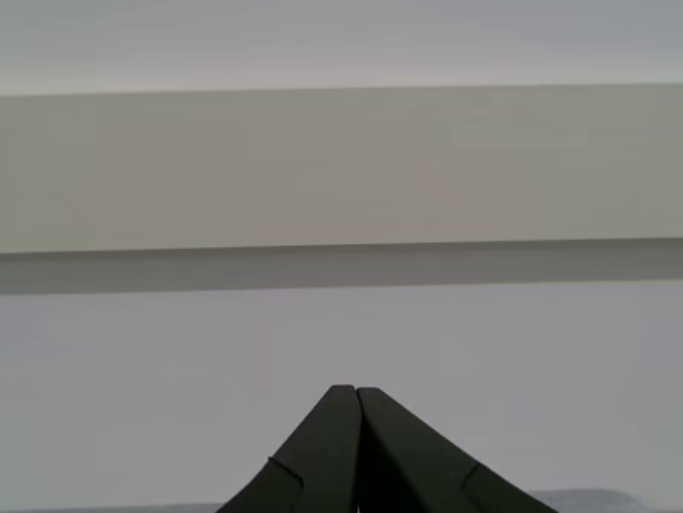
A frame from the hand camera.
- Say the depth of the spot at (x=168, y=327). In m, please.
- 0.518 m
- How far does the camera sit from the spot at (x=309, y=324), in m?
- 0.527 m
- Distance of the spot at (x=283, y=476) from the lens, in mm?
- 68 mm
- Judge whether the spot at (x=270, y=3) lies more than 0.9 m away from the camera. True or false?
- false
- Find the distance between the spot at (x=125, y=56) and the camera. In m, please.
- 0.437 m
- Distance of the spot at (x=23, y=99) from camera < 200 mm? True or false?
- false
